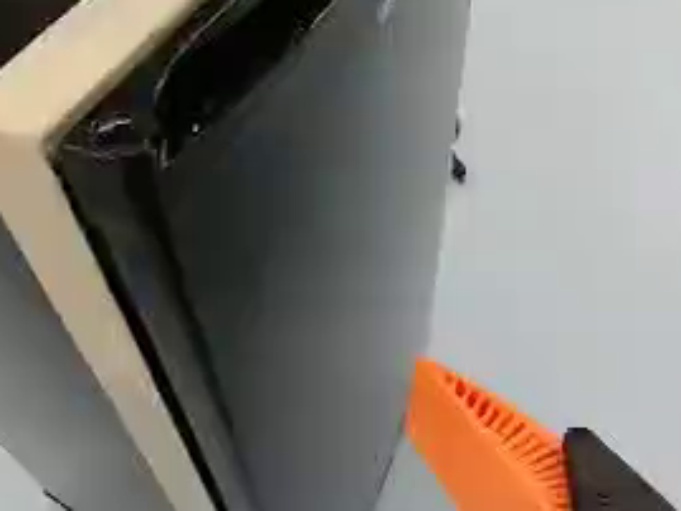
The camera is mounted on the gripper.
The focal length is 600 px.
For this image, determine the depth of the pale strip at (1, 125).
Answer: Roughly 0.182 m.
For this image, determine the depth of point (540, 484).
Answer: Roughly 0.141 m.
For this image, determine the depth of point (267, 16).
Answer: Roughly 0.240 m.
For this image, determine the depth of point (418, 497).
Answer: Roughly 0.883 m.
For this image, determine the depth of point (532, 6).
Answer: Roughly 1.766 m.
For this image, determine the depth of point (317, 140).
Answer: Roughly 0.303 m.
